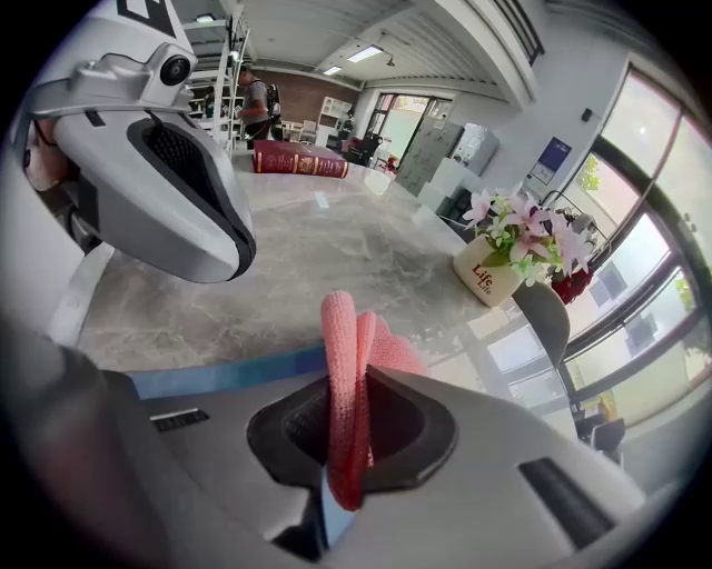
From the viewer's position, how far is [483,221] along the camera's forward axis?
0.224m

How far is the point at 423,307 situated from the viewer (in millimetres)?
196

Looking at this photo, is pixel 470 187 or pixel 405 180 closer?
pixel 470 187

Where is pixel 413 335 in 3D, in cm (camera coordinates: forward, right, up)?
(16.5, 5.6, -5.4)

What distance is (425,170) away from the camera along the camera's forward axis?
2.502 meters

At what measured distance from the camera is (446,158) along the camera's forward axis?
2051 mm

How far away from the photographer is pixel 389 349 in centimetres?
11.8

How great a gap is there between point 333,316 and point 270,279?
91mm

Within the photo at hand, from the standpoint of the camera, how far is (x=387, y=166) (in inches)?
137.28

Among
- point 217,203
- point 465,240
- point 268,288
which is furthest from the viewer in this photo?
point 465,240

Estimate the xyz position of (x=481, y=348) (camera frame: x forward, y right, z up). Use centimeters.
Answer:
(18.6, 16.2, -8.7)

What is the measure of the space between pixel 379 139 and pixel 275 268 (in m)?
4.408

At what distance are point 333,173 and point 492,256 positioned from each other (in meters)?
0.391

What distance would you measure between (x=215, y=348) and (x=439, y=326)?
0.726ft

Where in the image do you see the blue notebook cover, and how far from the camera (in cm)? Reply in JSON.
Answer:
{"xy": [221, 370], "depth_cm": 8.4}

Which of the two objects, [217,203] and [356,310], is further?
[356,310]

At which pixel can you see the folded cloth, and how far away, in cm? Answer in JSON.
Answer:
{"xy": [345, 366], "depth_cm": 8.3}

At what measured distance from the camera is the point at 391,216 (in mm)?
338

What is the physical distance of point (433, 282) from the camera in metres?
0.236
